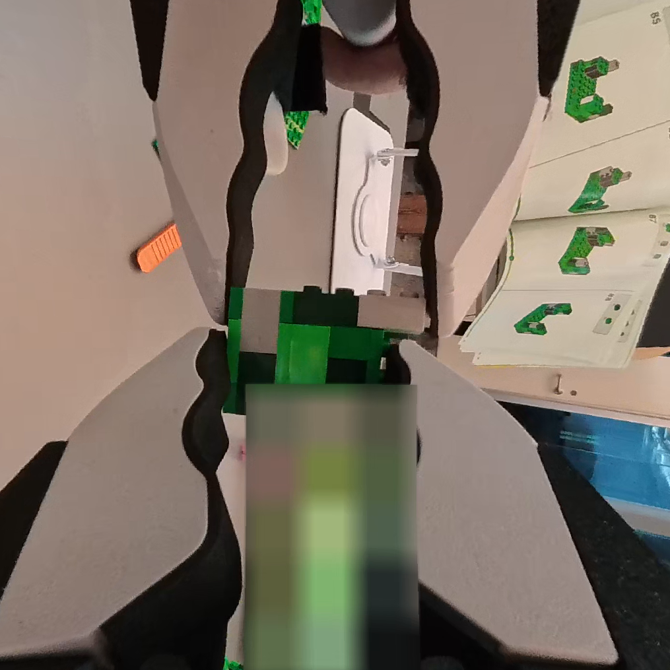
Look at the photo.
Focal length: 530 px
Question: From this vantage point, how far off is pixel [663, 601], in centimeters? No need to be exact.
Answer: 7 cm

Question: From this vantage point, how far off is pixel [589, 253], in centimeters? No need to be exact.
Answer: 56 cm

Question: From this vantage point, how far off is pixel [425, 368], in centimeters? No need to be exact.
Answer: 11 cm

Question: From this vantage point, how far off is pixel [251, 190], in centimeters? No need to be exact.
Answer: 14 cm

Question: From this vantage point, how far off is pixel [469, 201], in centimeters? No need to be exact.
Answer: 12 cm

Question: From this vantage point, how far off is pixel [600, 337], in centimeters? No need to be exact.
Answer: 64 cm

